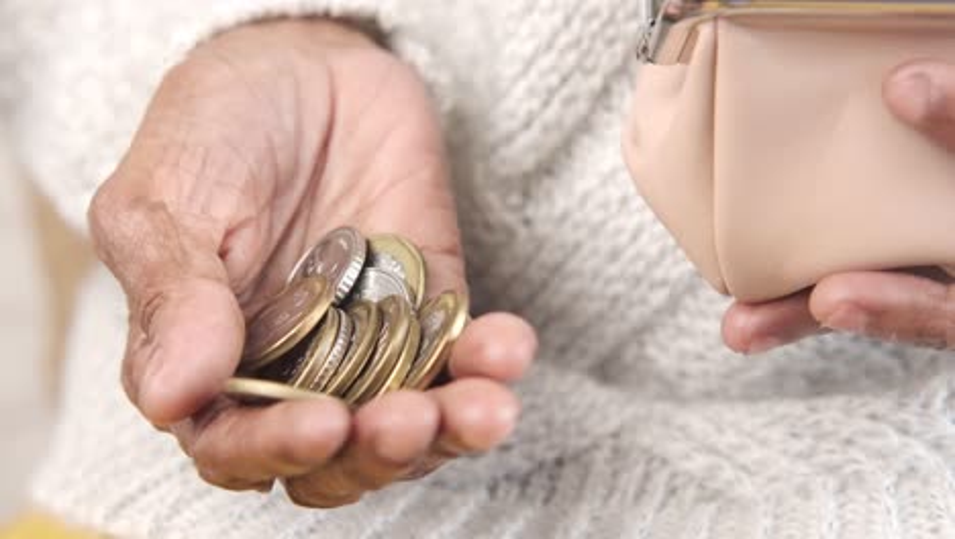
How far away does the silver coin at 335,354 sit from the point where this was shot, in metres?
0.429 metres
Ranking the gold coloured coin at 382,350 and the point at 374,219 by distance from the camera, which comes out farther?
The point at 374,219
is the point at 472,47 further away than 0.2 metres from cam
Yes
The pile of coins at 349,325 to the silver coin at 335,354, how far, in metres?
0.014 metres
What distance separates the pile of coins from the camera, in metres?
0.442 metres
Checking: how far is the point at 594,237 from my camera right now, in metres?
0.534 metres
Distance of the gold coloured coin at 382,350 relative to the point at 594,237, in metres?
0.124 metres
